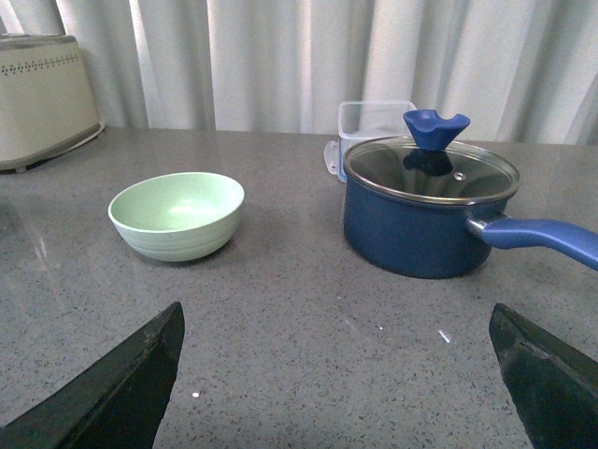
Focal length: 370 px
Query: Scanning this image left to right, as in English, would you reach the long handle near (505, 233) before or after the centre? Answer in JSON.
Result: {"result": "after"}
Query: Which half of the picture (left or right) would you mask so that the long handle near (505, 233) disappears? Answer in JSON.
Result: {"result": "right"}
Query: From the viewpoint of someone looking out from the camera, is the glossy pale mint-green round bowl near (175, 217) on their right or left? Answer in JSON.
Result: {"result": "left"}
